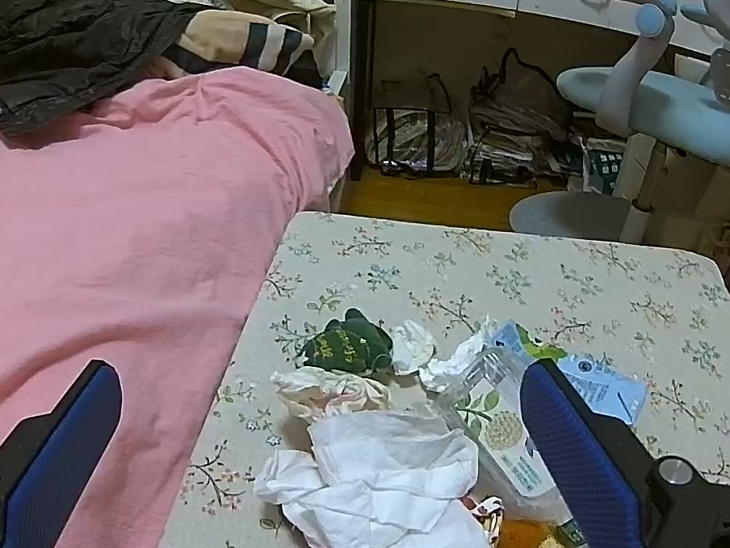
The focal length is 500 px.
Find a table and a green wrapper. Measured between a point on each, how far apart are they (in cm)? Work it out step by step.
Table: at (603, 283), depth ≈ 44.5 cm
Green wrapper: at (350, 338), depth ≈ 35.4 cm
Gap across the image ≈ 26.8 cm
Depth gap = 44.5 - 35.4 = 9.1 cm
Straight-line distance = sqrt(gap across the image^2 + depth gap^2) = sqrt(26.8^2 + 9.1^2) = 28.3 cm
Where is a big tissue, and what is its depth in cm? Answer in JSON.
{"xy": [393, 499], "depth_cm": 22.0}
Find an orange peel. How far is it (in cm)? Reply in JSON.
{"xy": [524, 545], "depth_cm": 22.1}
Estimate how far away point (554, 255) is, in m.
0.485
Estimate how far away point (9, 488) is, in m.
0.063
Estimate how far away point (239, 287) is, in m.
0.439
